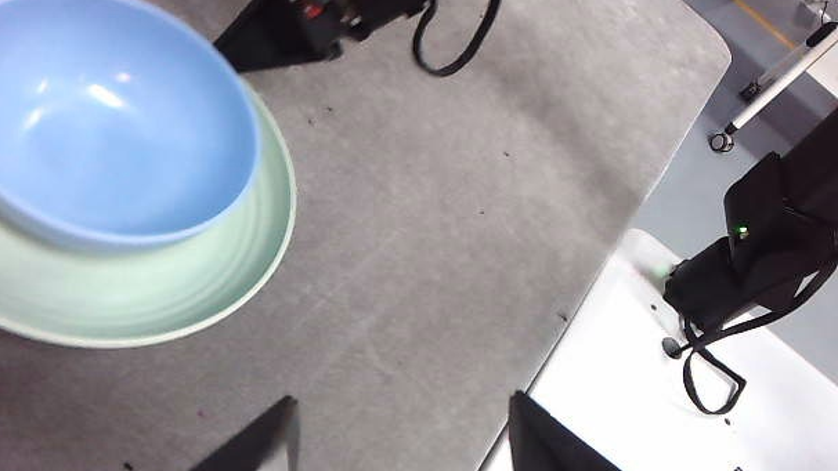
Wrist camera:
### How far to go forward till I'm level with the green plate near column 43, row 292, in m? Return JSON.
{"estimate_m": 0.186}

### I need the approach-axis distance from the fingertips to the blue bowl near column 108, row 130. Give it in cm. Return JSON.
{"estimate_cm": 25.0}

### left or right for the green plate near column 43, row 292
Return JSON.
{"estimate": "left"}

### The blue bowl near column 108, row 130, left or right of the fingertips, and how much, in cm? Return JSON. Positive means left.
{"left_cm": 16.7}

